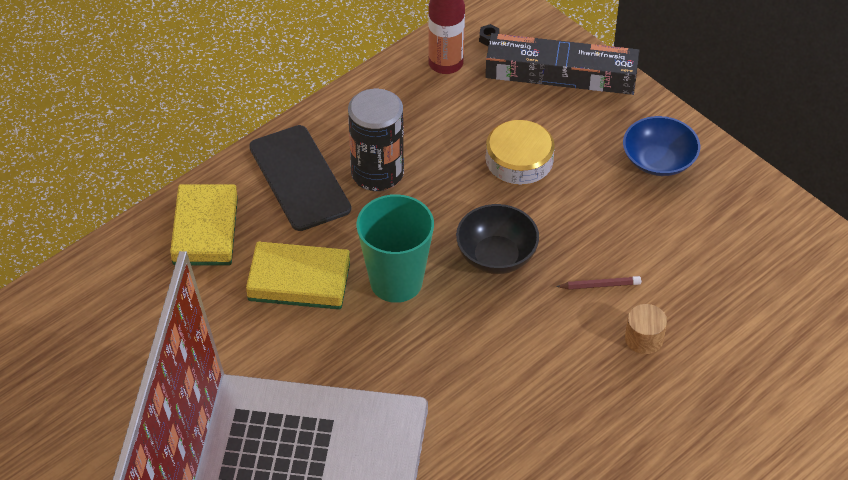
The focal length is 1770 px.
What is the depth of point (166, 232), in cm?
215.5
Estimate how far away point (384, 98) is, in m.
2.129
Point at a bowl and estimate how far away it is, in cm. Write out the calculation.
Location: (497, 238)
Opposite edges: (456, 239), (538, 239)
Span in the image = 538 - 456 = 82 px
Actual span ≈ 9.8 cm
Depth = focal length * actual span / span in the image = 1770 * 9.8 / 82 = 211.5 cm
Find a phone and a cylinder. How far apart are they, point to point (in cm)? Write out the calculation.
Phone: at (300, 178), depth ≈ 219.9 cm
Cylinder: at (645, 329), depth ≈ 201.5 cm
Difference in the image plane ≈ 44.3 cm
Depth difference = 219.9 - 201.5 = 18.4 cm
Total distance = sqrt(difference in the image plane^2 + depth difference^2) = sqrt(44.3^2 + 18.4^2) = 48.0 cm
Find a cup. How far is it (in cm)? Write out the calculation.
Location: (395, 234)
Opposite edges: (395, 194), (395, 302)
Span in the image = 302 - 194 = 108 px
Actual span ≈ 12.8 cm
Depth = focal length * actual span / span in the image = 1770 * 12.8 / 108 = 209.8 cm
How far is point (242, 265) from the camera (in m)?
2.122
